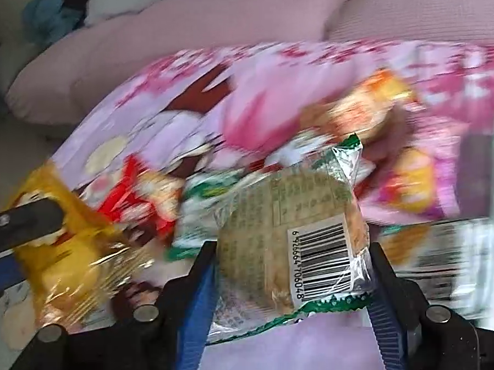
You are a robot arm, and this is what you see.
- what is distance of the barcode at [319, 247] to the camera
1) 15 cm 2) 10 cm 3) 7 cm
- 2
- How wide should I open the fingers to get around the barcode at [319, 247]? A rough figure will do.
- 2 cm
